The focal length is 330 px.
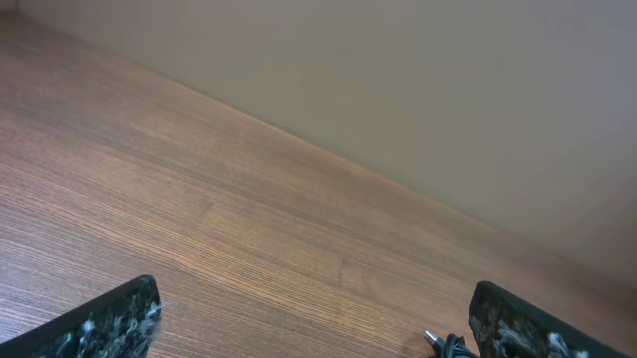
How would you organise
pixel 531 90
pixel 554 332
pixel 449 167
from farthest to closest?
pixel 449 167 → pixel 531 90 → pixel 554 332

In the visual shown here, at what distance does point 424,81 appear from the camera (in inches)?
22.31

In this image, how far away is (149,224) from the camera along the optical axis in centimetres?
30.4

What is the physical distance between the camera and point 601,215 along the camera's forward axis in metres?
0.667

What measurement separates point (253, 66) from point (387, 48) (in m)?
0.234

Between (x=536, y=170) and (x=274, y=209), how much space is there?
1.758 feet

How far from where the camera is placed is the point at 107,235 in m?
0.275

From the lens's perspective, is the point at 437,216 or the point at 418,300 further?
the point at 437,216

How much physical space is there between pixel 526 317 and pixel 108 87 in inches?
21.78

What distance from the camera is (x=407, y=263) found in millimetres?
436

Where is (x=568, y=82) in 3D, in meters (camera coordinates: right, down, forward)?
(0.430, -0.166, 0.550)

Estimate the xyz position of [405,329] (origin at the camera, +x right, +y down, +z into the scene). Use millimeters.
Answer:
(91, 157, 336)

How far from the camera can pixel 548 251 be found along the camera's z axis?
0.702m

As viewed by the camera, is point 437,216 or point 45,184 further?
point 437,216

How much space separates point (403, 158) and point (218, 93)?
374mm

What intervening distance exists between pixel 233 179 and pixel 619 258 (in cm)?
85.2

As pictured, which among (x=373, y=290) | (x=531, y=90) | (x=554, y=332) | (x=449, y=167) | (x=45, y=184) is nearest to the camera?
(x=554, y=332)

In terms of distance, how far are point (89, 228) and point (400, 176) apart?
1.737 ft

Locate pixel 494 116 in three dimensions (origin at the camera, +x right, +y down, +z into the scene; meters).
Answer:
(0.321, -0.114, 0.587)

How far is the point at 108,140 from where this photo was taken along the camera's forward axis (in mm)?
374

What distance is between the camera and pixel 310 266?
35.2cm

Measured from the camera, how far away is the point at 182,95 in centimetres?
54.8
